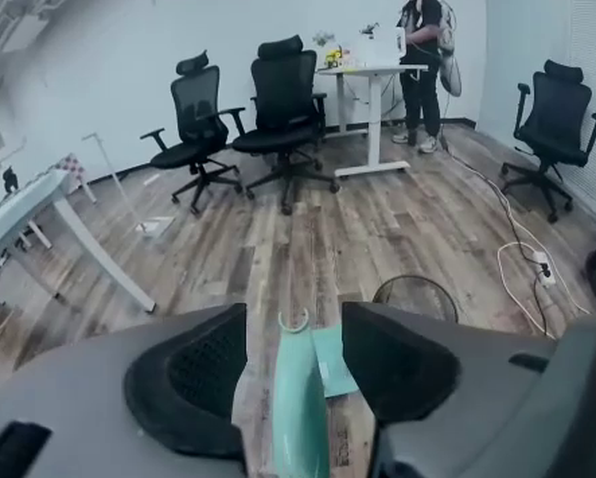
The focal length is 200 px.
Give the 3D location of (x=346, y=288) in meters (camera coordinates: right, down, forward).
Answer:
(0.207, 0.217, 0.869)

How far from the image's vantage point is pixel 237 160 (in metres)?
2.045

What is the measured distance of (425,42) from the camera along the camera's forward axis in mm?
1037

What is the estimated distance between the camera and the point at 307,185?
1.488m

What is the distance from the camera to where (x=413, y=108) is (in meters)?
1.517

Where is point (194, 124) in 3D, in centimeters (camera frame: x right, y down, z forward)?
(-87.9, -93.8, 141.7)

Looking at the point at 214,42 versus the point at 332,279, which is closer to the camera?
the point at 332,279

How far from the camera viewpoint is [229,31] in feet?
4.716

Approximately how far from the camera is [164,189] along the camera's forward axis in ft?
6.143

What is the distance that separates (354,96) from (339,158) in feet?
3.077

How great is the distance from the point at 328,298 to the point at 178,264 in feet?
2.848

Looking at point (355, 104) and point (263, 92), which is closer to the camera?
point (263, 92)

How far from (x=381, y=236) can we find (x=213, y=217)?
110.3 cm

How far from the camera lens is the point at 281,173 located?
54.00 inches

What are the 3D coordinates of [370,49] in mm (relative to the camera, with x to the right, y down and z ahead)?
(453, -1123, 866)

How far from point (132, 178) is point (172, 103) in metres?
1.244

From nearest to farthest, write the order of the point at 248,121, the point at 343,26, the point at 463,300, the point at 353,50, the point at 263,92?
the point at 463,300, the point at 353,50, the point at 263,92, the point at 343,26, the point at 248,121

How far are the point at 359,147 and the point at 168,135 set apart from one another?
2.486 metres

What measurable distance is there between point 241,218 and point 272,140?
553mm

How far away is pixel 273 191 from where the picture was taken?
4.890 ft

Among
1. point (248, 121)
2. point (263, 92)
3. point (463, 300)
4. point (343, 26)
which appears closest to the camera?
point (463, 300)

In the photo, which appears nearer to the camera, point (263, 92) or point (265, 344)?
point (265, 344)

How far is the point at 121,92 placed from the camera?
1.732m
